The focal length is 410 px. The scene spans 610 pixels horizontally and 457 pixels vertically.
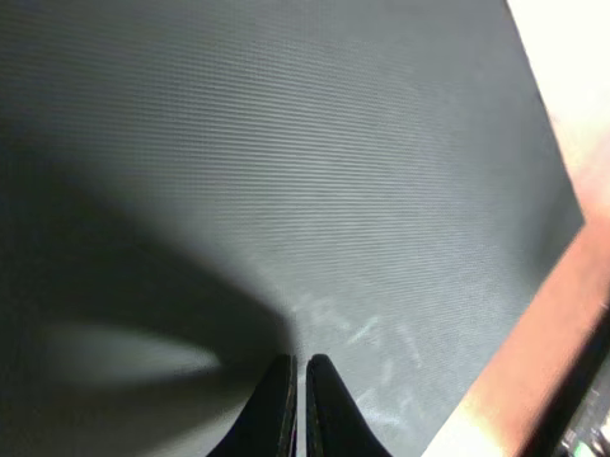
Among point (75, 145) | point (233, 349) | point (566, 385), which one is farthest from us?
point (566, 385)

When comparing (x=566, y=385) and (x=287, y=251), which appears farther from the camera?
(x=566, y=385)

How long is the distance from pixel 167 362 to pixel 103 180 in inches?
1.35

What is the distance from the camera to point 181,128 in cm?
6.9

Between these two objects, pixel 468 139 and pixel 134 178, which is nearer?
pixel 134 178

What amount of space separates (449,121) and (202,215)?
2.68 inches

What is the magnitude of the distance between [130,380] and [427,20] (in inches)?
3.84

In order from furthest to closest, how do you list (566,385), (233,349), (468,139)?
(566,385) > (468,139) > (233,349)

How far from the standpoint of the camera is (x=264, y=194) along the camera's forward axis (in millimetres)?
80

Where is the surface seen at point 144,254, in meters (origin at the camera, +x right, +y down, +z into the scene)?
(-0.027, 0.004, 0.069)

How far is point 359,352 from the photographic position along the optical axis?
0.339 ft

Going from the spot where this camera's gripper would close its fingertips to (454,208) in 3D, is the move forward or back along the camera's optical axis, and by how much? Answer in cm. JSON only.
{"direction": "forward", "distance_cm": 1.8}

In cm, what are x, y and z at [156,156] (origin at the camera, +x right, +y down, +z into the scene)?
(-2.4, -1.2, 6.8)

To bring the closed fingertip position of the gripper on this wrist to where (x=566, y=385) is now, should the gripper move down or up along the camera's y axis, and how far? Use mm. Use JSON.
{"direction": "down", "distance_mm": 98}

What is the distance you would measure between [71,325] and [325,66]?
0.213ft

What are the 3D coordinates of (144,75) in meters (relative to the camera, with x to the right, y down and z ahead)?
(-0.025, -0.024, 0.064)

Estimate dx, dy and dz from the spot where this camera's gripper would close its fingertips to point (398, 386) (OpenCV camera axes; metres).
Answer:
(0.028, 0.010, 0.021)

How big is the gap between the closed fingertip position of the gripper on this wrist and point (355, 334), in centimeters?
1.8

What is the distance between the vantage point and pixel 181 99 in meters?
0.067

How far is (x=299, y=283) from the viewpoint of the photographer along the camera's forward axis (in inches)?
3.47

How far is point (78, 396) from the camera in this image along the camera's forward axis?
0.223ft

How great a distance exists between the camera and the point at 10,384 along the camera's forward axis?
62 millimetres

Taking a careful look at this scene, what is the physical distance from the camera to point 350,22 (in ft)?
0.272

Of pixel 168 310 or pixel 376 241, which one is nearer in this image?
pixel 168 310

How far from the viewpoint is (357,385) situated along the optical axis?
10.7cm
